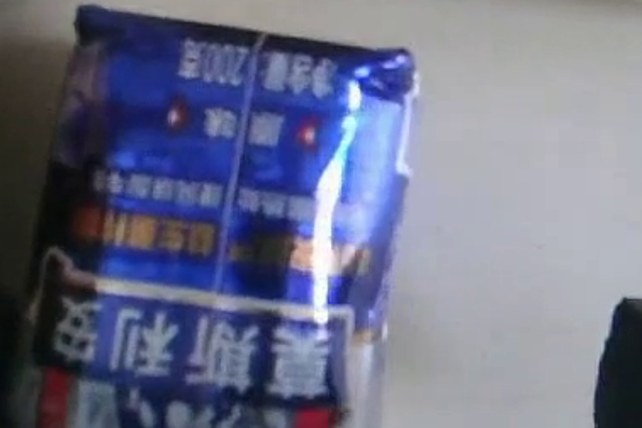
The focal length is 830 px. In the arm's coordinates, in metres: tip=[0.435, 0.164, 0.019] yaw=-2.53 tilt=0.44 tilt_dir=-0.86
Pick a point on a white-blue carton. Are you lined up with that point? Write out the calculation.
White-blue carton: at (218, 202)
Going straight down, the gripper lands at: (319, 353)
Offset right in the picture ≈ -0.012 m
Offset up in the picture ≈ 0.022 m
Picture right, in the arm's axes = (cos(yaw), sin(yaw)) = (cos(-2.53), sin(-2.53)) = (-0.819, -0.574)
Picture up, in the arm's axes = (-sin(yaw), cos(yaw)) = (0.574, -0.819)
Move = offset right · picture right + offset up · picture up = -0.012 · (-0.819, -0.574) + 0.022 · (0.574, -0.819) = (0.022, -0.011) m
Target = tip + move = (0.435, 0.164) + (0.022, -0.011) = (0.457, 0.153) m
Length of the move = √(0.022² + (-0.011)²) = 0.025 m
Lined up (within 0.02 m)? 0.025 ≥ 0.02, so no
